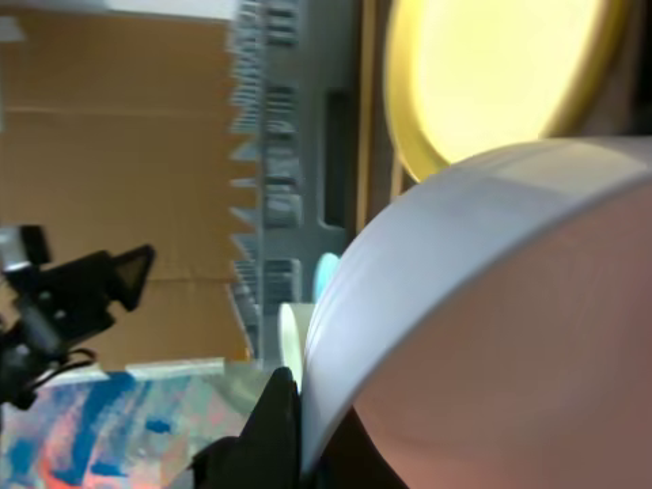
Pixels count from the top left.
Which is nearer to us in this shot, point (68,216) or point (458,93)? Pretty sure it's point (458,93).
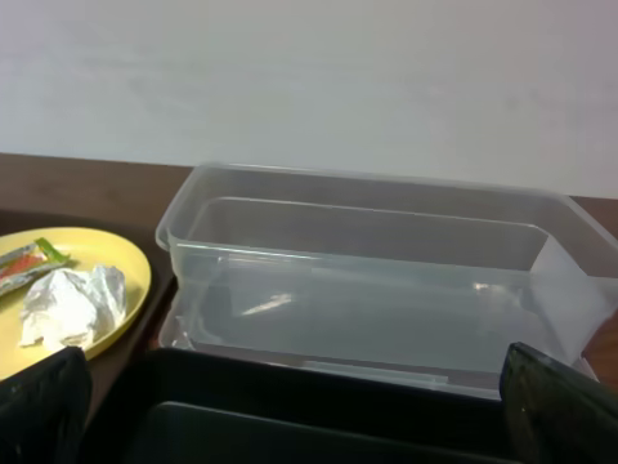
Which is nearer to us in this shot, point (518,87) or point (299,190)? Pretty sure it's point (299,190).
